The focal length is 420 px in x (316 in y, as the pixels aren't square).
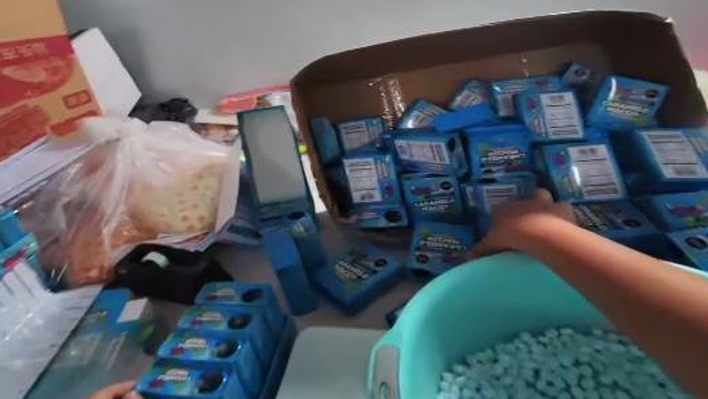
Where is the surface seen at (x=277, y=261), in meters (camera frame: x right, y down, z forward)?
(-0.093, 0.092, 0.547)

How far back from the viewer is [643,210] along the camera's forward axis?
56.2 cm

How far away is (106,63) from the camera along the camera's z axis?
992mm

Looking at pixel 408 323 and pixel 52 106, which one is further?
pixel 52 106

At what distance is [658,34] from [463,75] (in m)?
0.26

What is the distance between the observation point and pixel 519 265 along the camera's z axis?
0.52 meters

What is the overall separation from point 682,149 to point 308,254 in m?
0.51

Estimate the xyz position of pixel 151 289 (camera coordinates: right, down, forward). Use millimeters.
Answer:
(-277, 156, 621)

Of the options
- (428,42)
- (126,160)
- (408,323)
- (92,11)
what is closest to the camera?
(408,323)

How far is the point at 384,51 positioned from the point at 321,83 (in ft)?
0.37

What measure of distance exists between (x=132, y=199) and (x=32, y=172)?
167 millimetres

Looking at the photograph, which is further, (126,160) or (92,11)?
(92,11)

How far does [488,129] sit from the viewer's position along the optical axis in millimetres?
594

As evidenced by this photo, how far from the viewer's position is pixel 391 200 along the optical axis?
0.67 meters

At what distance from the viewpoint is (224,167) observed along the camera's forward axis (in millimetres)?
791

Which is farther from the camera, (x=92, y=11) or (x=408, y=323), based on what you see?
(x=92, y=11)

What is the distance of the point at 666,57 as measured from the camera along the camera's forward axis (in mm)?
563

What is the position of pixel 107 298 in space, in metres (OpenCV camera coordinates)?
(-0.332, 0.170, 0.613)

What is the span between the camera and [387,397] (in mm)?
369

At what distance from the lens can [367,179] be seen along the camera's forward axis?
2.183 ft

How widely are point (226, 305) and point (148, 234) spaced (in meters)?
0.31

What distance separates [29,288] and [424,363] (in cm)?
53.1

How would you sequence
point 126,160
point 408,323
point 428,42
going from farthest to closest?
point 126,160 > point 428,42 > point 408,323
